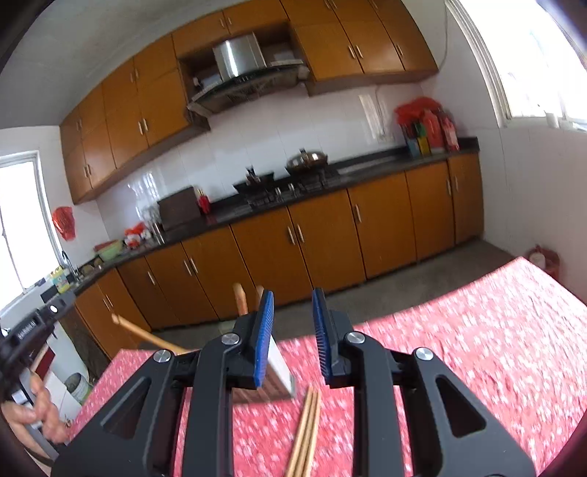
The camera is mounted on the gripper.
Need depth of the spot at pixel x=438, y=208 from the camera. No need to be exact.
Close to 4 feet.

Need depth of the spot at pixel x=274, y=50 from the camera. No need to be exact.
Close to 5 feet.

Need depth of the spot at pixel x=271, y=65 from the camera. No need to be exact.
Close to 4 feet.

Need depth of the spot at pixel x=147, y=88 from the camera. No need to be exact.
Close to 4 feet.

